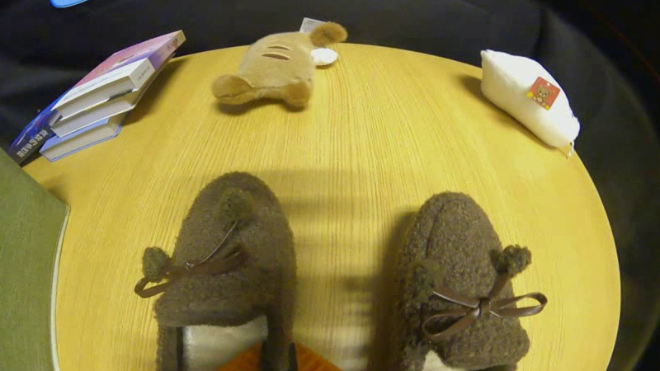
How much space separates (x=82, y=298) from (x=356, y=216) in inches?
10.92

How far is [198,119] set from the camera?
1.039 feet

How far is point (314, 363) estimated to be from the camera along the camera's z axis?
10.4cm

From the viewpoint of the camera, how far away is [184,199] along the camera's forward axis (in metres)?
0.231

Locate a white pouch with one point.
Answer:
(526, 97)

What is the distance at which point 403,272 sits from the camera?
0.150 metres

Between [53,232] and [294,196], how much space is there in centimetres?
27.4

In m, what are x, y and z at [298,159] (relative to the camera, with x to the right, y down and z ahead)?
(-0.030, -0.030, 0.265)

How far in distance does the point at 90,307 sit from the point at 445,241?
29.9 cm

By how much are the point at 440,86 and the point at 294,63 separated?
23.0 centimetres

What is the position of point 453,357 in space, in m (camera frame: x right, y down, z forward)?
(0.061, 0.082, 0.089)

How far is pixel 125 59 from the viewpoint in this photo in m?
0.297

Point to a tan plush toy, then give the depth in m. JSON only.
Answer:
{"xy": [271, 68], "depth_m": 0.293}

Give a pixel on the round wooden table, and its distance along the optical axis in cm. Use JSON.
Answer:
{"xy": [357, 147], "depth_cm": 27.8}

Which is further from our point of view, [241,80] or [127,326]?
[241,80]

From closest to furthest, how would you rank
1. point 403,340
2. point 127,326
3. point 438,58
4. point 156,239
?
point 403,340, point 127,326, point 156,239, point 438,58

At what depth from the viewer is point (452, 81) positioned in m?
0.410

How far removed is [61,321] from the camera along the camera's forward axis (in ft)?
0.432

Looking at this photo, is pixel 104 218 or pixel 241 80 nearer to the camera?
pixel 104 218

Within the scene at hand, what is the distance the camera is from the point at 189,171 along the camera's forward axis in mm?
254
